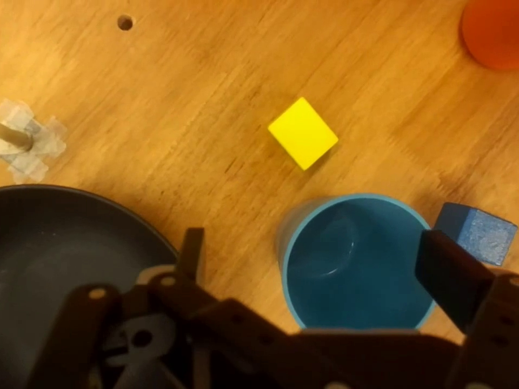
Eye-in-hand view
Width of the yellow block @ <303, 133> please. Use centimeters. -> 3.5
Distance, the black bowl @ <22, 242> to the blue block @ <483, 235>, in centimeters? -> 28.7
